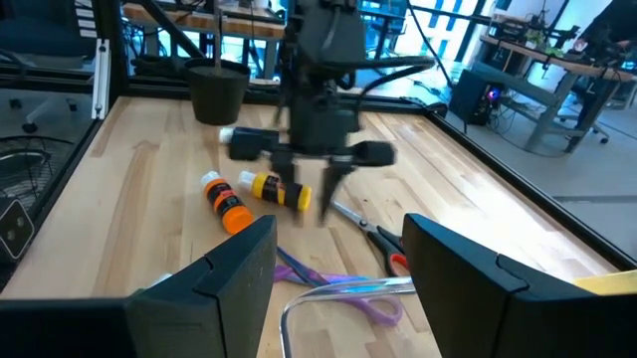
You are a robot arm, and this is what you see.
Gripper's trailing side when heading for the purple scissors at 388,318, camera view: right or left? Left
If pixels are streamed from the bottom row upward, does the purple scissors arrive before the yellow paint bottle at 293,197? Yes
